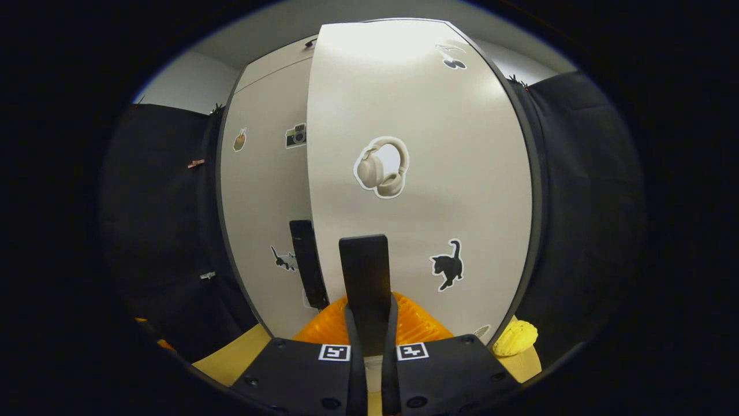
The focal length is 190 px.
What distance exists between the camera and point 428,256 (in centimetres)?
12.9

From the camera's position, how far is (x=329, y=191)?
0.12m

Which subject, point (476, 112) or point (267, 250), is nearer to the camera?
point (476, 112)

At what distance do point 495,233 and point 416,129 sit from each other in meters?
0.11

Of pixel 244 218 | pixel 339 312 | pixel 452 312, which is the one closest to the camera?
pixel 339 312

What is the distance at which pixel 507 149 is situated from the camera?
115 mm

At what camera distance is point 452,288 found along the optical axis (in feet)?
0.44

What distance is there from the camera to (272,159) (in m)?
0.19

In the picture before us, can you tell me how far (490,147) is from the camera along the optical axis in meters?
0.12

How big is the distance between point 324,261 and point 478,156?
0.14 m

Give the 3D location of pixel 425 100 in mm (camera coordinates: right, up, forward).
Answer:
(41, 96, 111)

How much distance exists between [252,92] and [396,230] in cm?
29.1

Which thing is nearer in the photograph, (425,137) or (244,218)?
(425,137)

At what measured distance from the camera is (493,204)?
0.405ft

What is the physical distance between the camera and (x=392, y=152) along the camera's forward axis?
0.12 m

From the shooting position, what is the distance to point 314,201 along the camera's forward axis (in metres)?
0.12

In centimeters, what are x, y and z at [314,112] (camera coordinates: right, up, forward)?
(-4.0, 8.1, 11.0)

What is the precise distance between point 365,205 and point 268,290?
0.24 metres

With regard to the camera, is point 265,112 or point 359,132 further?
point 265,112

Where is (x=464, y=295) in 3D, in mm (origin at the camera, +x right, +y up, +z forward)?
(86, -86, 138)

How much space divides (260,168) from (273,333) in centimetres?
35.7

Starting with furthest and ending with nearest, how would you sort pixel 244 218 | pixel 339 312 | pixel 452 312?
pixel 244 218
pixel 452 312
pixel 339 312

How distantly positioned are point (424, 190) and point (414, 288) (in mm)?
86
